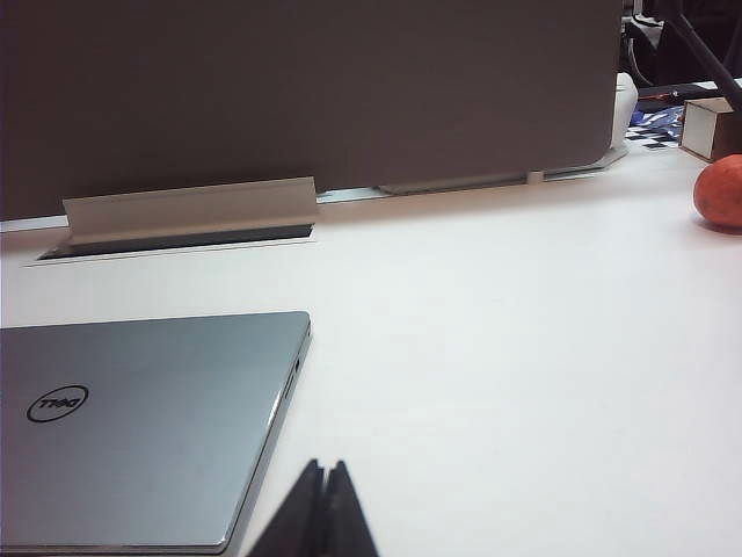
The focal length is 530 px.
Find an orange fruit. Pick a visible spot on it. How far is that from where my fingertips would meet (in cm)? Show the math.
Where the fingertips would meet: pixel (328, 482), depth: about 9.6 cm
Orange fruit: pixel (719, 193), depth: about 54.3 cm
Ahead = object depth - fingertip depth = 54.3 - 9.6 = 44.7 cm
Right of the fingertips: about 35.9 cm
Down from the fingertips: about -12.3 cm
Total distance = sqrt(ahead^2 + right^2 + down^2) = sqrt(44.7^2 + 35.9^2 + (-12.3)^2) = 58.6 cm
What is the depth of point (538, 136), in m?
0.73
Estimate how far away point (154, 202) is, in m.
0.76
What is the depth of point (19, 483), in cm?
31.0
